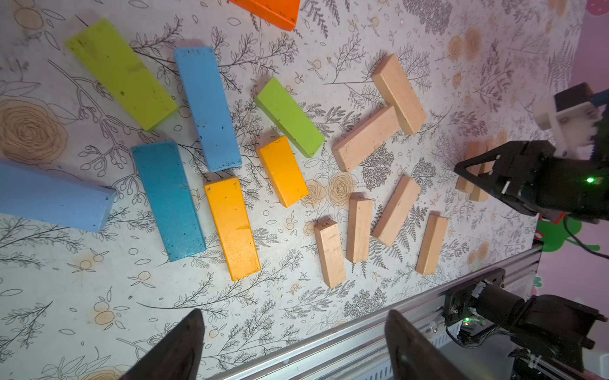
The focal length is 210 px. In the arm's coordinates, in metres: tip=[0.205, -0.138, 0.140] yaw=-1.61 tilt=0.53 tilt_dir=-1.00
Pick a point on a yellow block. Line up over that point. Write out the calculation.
Yellow block: pixel (225, 195)
Spot straight below the gripper: (242, 234)
Gap right in the picture ≈ -0.013 m
Gap up in the picture ≈ 0.036 m
Picture right, in the arm's axes = (cos(yaw), sin(yaw)) = (cos(-1.61), sin(-1.61)) = (-0.039, -0.999)
Picture up, in the arm's axes = (-sin(yaw), cos(yaw)) = (0.999, -0.039)
Move = gap right × picture right + gap up × picture up = -0.013 × (-0.039, -0.999) + 0.036 × (0.999, -0.039) = (0.036, 0.012) m
Target = tip + move = (0.205, -0.138) + (0.036, 0.012) = (0.241, -0.126) m
Distance to move = √(0.036² + 0.012²) = 0.038 m
Lined up before the move (within 0.02 m)? 0.038 ≥ 0.02, so no
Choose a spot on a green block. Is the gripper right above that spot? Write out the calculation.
Green block: pixel (98, 45)
Spot straight below the gripper: (242, 234)
Gap right in the picture ≈ -0.085 m
Gap up in the picture ≈ 0.133 m
Picture right, in the arm's axes = (cos(yaw), sin(yaw)) = (cos(-1.61), sin(-1.61)) = (-0.039, -0.999)
Picture up, in the arm's axes = (-sin(yaw), cos(yaw)) = (0.999, -0.039)
Move = gap right × picture right + gap up × picture up = -0.085 × (-0.039, -0.999) + 0.133 × (0.999, -0.039) = (0.136, 0.080) m
Target = tip + move = (0.205, -0.138) + (0.136, 0.080) = (0.341, -0.058) m
Distance to move = √(0.136² + 0.080²) = 0.158 m
Lined up (within 0.02 m)? 0.158 ≥ 0.02, so no
